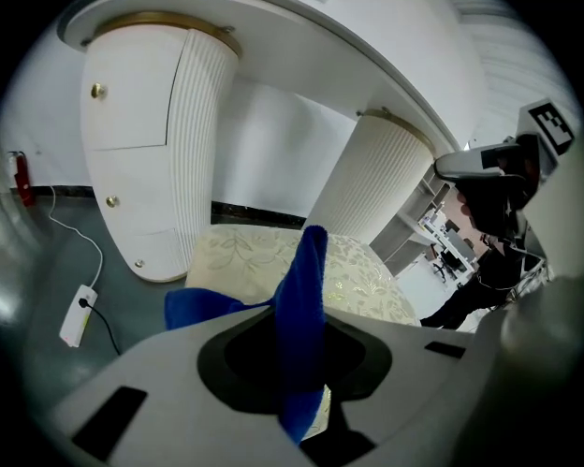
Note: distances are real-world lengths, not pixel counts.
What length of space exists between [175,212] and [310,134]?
0.697m

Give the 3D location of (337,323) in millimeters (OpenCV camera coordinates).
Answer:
(27, 54, 74)

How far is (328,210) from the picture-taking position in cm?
48.9

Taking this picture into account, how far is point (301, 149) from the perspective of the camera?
69.1 centimetres

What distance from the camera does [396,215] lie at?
2.872 feet

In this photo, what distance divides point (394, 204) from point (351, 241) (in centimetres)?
27.8

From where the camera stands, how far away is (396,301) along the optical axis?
0.182 metres

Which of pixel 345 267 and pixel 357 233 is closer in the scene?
pixel 345 267

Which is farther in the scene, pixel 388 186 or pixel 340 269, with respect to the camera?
pixel 388 186

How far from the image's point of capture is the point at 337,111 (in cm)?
56.5

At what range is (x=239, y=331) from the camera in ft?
0.212

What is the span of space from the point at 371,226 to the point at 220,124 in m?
0.771

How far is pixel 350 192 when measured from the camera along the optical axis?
41.8cm

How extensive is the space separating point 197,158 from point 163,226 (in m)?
0.203

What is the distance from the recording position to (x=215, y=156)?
60.7 centimetres

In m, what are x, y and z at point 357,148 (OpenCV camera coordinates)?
(0.197, -0.259, 0.372)

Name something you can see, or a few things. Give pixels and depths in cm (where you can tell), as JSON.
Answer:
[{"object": "cloth", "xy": [305, 276]}, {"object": "seat", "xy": [375, 276], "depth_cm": 20.8}]

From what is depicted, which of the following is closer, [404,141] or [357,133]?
[404,141]
